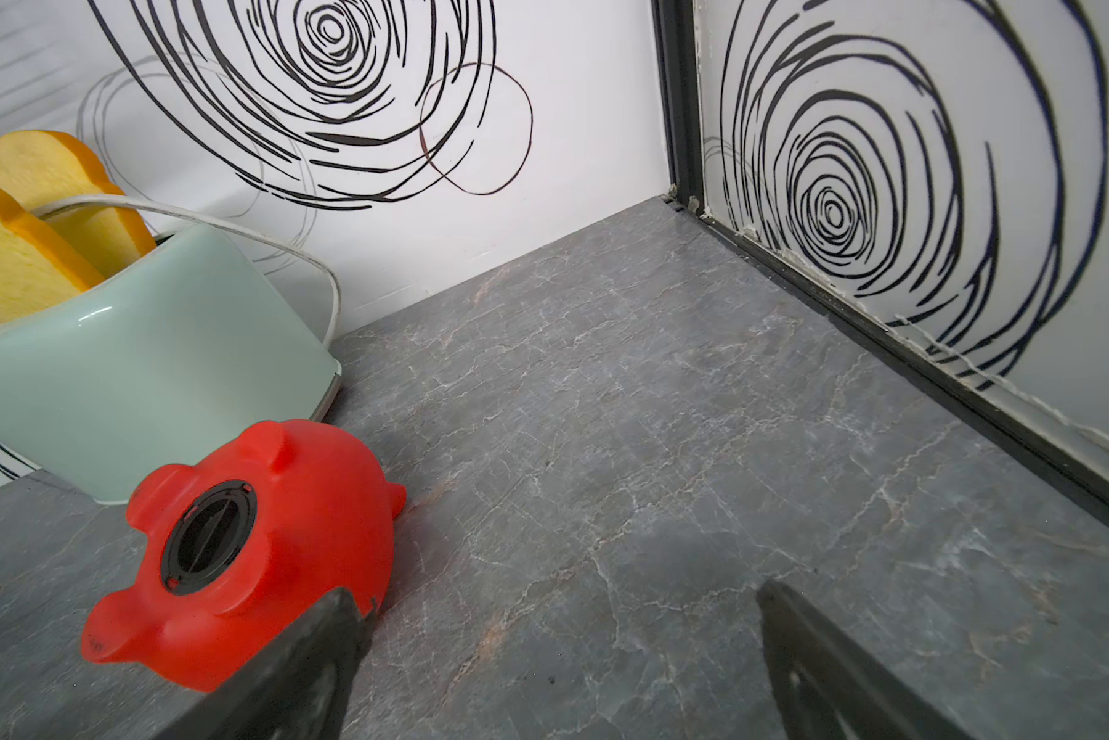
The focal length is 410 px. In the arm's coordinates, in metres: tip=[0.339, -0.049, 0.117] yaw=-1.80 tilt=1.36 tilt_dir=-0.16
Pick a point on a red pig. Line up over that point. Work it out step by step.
Red pig: pixel (247, 550)
Going straight down, the gripper lands at: (643, 730)
Gap right in the image ≈ -0.134 m
Gap up in the image ≈ 0.042 m
Image right, in the arm's axes = (cos(yaw), sin(yaw)) = (cos(-1.80), sin(-1.80)) = (-0.227, -0.974)
Image up, in the arm's axes = (-sin(yaw), cos(yaw)) = (0.974, -0.227)
Move = gap right × image right + gap up × image up = -0.134 × (-0.227, -0.974) + 0.042 × (0.974, -0.227) = (0.071, 0.121) m
Target = tip + move = (0.339, -0.049) + (0.071, 0.121) = (0.410, 0.072) m
Length of the move = √(0.071² + 0.121²) = 0.140 m
Lined up to begin with (within 0.02 m)? 0.140 ≥ 0.02, so no
